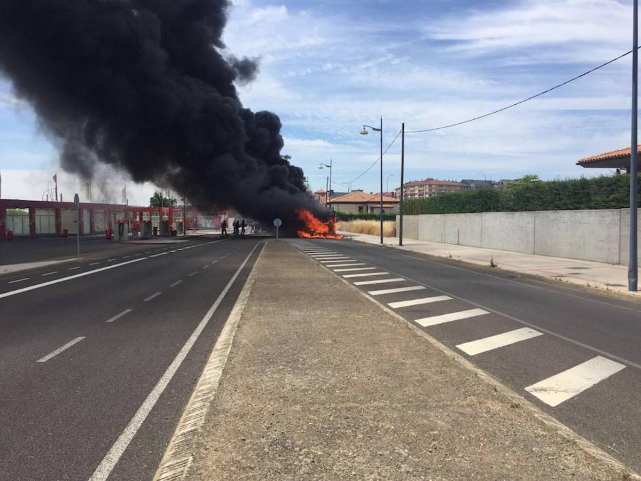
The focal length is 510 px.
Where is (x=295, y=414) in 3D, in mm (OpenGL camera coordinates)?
(-184, -1290, -3799)

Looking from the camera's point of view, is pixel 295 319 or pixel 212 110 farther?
pixel 212 110

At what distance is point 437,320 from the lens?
8445mm

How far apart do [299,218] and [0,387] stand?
4613 centimetres

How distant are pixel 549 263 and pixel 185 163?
113 feet

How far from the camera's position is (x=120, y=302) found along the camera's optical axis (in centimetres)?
1025

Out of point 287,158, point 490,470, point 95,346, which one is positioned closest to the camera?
point 490,470

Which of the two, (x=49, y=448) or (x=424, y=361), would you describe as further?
(x=424, y=361)

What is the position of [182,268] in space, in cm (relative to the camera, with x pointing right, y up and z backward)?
(-477, -97, -1775)

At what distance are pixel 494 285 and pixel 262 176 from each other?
38.8 meters

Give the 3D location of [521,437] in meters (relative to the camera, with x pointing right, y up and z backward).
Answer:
(1.34, -1.32, -3.44)

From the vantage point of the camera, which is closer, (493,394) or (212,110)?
(493,394)

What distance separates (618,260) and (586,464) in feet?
60.0

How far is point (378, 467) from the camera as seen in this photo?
300cm

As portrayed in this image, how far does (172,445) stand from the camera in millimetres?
3365

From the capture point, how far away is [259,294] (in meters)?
10.1

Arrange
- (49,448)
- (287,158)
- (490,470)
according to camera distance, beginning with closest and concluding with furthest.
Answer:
(490,470)
(49,448)
(287,158)

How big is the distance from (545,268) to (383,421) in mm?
16113

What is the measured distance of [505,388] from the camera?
14.7ft

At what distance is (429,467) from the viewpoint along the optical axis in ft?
9.86

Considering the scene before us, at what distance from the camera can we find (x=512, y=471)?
2998 mm

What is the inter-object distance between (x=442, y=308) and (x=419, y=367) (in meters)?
4.80

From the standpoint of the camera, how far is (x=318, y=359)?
17.5 feet
